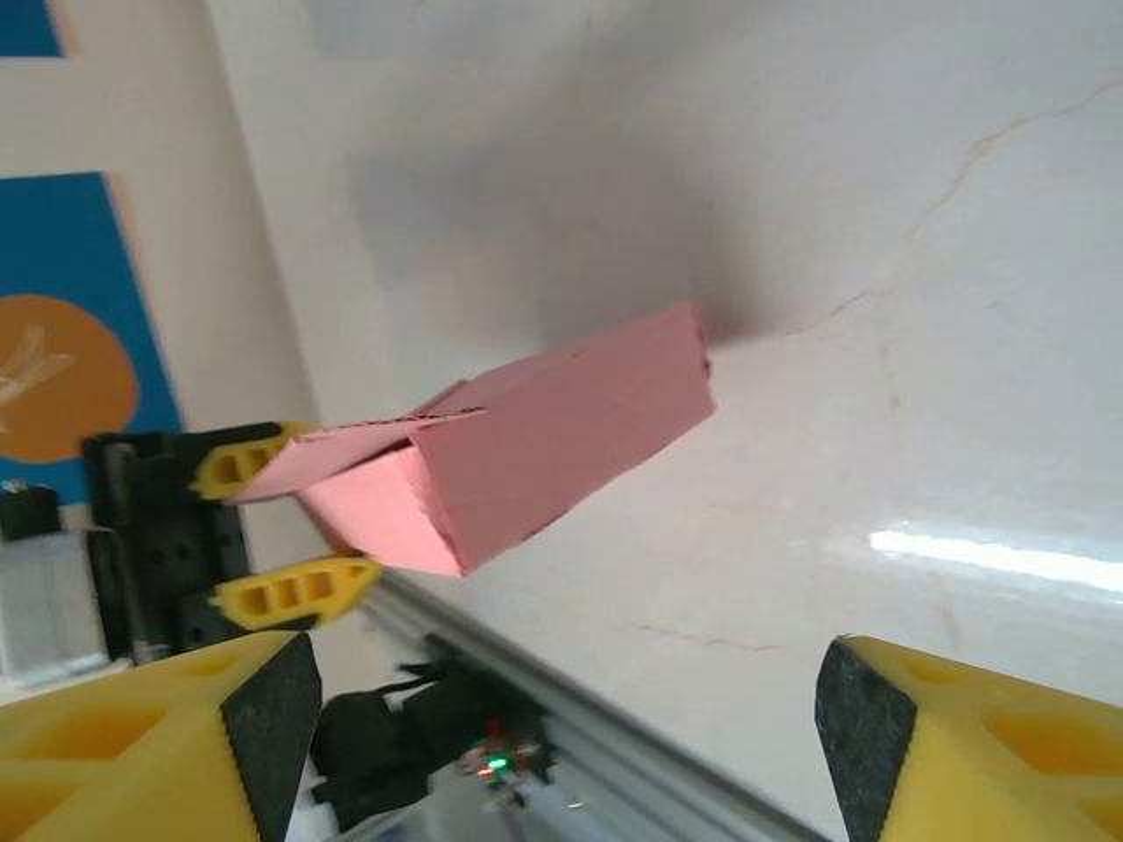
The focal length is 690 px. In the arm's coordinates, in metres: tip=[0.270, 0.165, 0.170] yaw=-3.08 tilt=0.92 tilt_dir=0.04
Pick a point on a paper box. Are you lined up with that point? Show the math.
Paper box: pixel (527, 448)
Going straight down, the gripper lands at: (1050, 390)
Error right in the picture ≈ -0.083 m
Error up in the picture ≈ -0.018 m
Picture right, in the arm's axes = (cos(yaw), sin(yaw)) = (cos(-3.08), sin(-3.08)) = (-0.998, -0.062)
Picture up, in the arm's axes = (-sin(yaw), cos(yaw)) = (0.062, -0.998)
Move = error right × picture right + error up × picture up = -0.083 × (-0.998, -0.062) + (-0.018) × (0.062, -0.998) = (0.082, 0.023) m
Goal = tip + move = (0.270, 0.165) + (0.082, 0.023) = (0.352, 0.188) m
Length of the move = √(0.082² + 0.023²) = 0.085 m
Lined up (within 0.02 m)? 0.085 ≥ 0.02, so no
